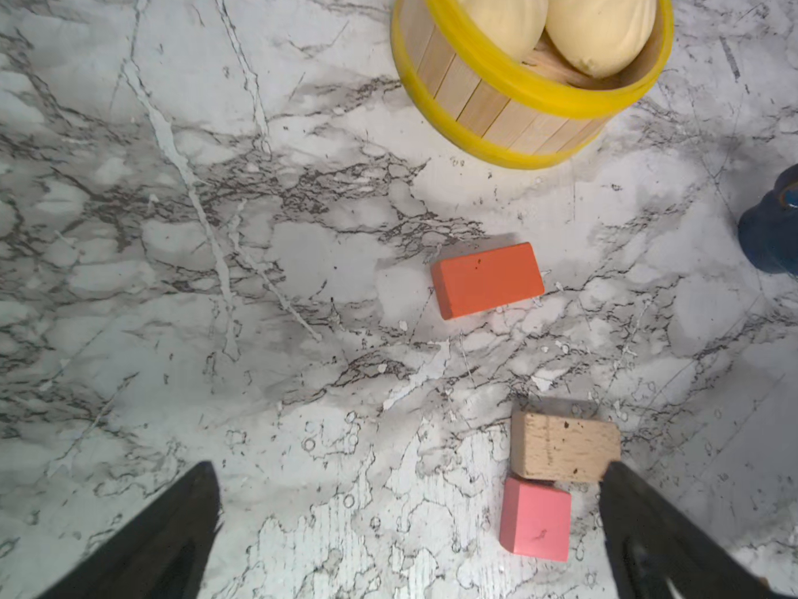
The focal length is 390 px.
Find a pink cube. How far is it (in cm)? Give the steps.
Pixel: (535, 531)
Endpoints: (501, 514), (569, 522)
Apparent size = √((569 - 501)² + (522 - 514)²) = 68 px
True size ≈ 3.4 cm
Distance from the camera = focal length · true size / apparent size = 390 · 3.4 / 68 = 19.5 cm
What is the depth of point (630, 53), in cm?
22.9
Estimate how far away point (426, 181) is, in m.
0.235
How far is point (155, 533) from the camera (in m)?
0.070
